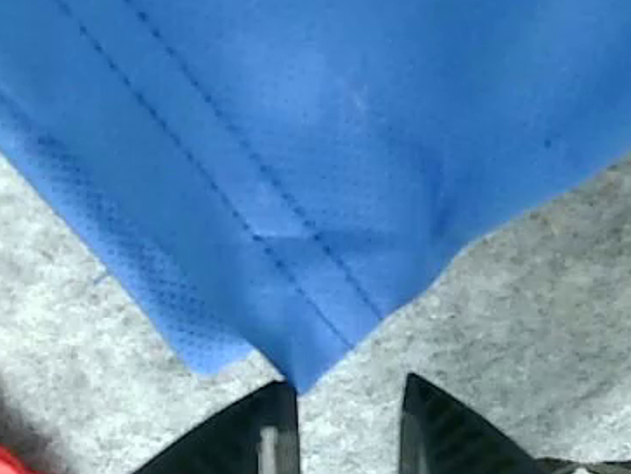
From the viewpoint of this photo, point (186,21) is 11.2 cm away.
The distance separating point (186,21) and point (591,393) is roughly 15.3 cm.
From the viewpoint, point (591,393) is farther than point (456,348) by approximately 2.8 cm.
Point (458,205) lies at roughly 14.2 cm from the camera.
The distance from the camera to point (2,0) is 10.6 cm.
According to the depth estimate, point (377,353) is 17.9 cm from the camera.
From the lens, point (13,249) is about 13.4 cm away.
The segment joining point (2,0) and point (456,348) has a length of 12.0 cm.
